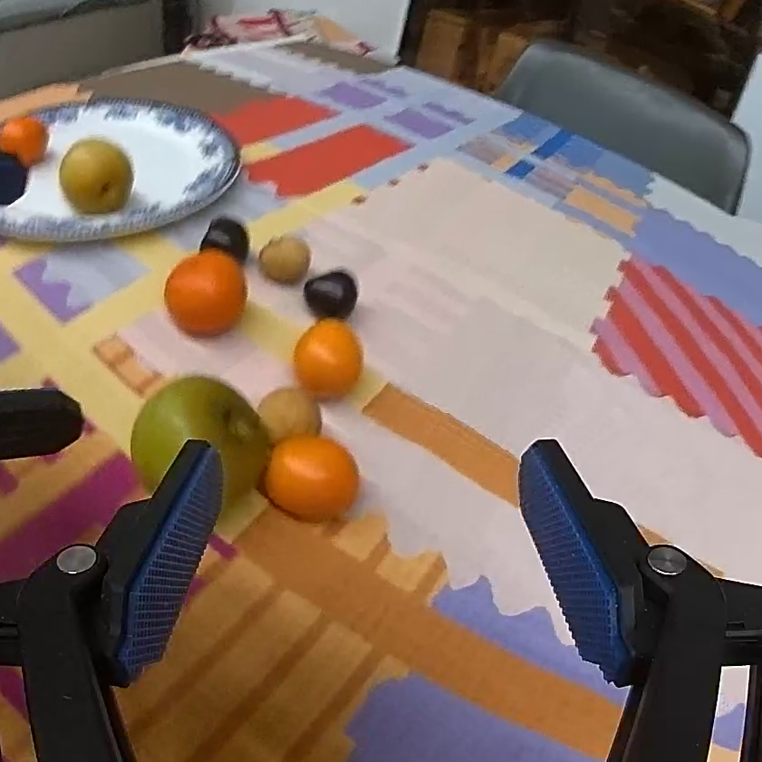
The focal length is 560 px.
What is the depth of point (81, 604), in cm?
6.6
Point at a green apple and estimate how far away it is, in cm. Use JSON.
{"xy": [188, 408], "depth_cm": 17.5}
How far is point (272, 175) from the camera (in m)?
0.410
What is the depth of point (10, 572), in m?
0.151
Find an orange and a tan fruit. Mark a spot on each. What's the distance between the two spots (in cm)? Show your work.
Orange: at (309, 481), depth ≈ 18.8 cm
Tan fruit: at (289, 411), depth ≈ 21.1 cm
Difference in the image plane ≈ 2.3 cm
Depth difference = 21.1 - 18.8 = 2.3 cm
Distance = sqrt(difference in the image plane^2 + depth difference^2) = sqrt(2.3^2 + 2.3^2) = 3.3 cm
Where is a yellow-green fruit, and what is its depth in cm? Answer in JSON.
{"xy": [98, 178], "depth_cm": 29.4}
